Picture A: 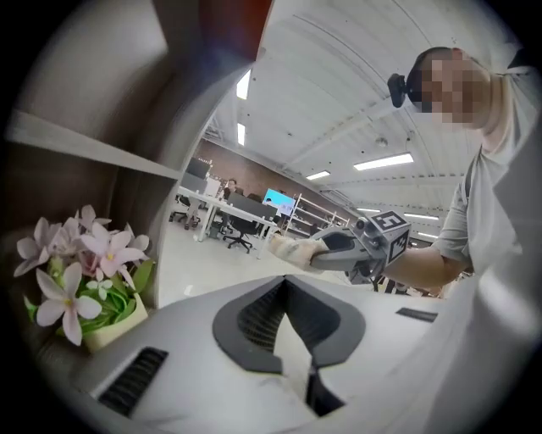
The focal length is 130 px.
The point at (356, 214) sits 5.13 m from the camera.
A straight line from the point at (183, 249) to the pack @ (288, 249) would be 2.08 m long.
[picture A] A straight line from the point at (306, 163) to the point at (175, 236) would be 4.10 m long.
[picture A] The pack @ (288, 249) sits 0.21 m from the camera.
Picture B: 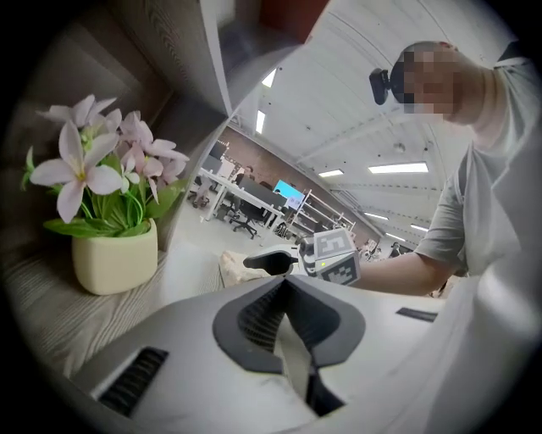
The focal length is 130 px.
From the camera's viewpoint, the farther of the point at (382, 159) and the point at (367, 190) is the point at (367, 190).
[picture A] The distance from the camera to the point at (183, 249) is 1.65 m.
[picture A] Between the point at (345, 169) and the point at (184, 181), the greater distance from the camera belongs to the point at (345, 169).
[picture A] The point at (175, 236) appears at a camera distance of 1.82 m.
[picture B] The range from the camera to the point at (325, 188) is 4.96 m.
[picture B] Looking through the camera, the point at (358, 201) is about 4.84 m away.
